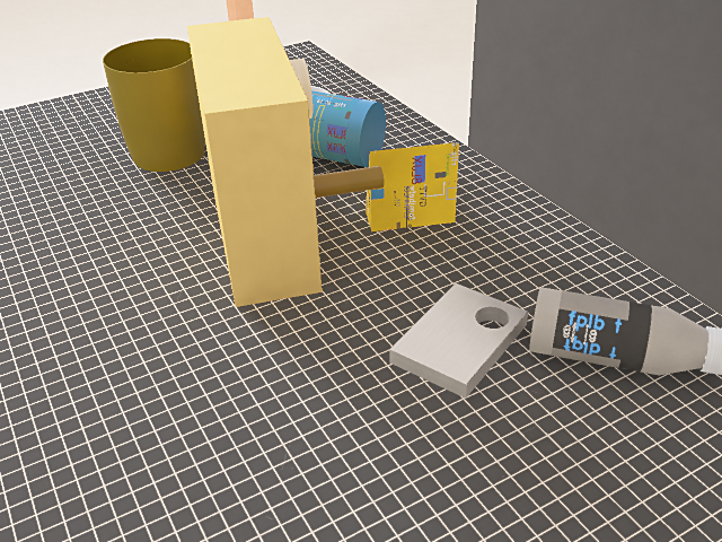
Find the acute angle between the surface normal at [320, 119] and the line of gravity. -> 51°.
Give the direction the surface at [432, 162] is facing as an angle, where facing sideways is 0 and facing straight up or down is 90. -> 0°.
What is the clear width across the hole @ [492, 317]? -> 0.024 metres.
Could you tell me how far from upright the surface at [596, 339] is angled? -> 24°.
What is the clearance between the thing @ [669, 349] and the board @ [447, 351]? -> 0.006 metres.
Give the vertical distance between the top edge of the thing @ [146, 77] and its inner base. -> 0.100 metres.
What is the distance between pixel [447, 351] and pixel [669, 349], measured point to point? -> 0.143 metres.
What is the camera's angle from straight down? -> 53°.
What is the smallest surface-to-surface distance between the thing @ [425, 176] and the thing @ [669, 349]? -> 0.146 metres.
